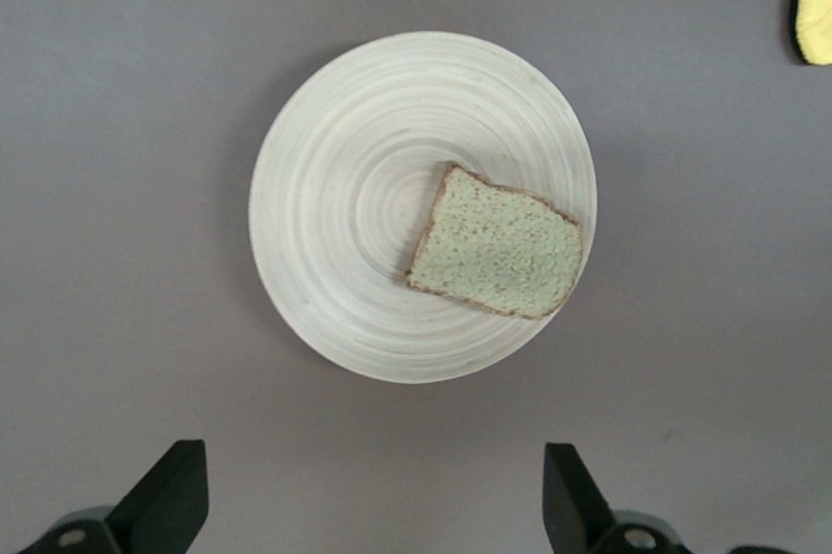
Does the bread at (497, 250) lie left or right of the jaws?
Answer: right
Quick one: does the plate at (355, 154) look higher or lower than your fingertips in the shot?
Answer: Higher
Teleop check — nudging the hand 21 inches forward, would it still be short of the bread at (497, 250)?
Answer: No
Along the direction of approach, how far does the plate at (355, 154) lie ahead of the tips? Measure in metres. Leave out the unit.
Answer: 0.335
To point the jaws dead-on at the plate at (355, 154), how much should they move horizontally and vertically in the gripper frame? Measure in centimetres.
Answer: 3.8 to the left / 12.4 up
